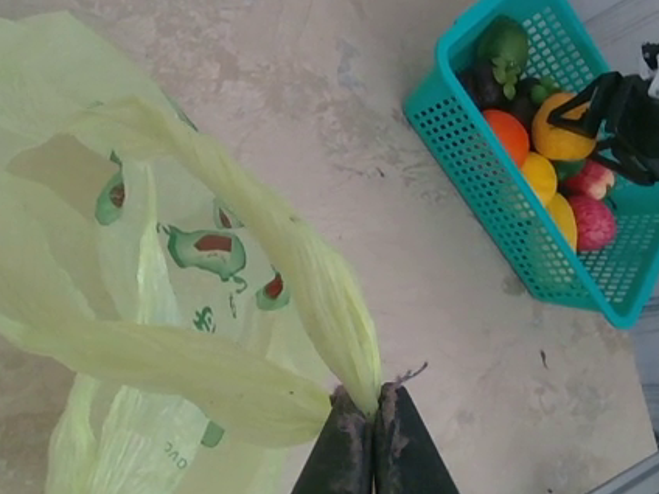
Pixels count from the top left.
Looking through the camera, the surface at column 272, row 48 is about 56.4 cm away.
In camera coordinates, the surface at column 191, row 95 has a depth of 50.9 cm.
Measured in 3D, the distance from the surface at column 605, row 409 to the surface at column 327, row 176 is 45.1 cm.
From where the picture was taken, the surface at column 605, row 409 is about 72.3 cm away.
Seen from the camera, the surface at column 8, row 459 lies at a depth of 39.2 cm.
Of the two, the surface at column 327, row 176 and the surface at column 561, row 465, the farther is the surface at column 561, row 465.
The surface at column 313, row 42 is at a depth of 59.3 cm.
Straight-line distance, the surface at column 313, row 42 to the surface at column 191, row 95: 15.1 cm.
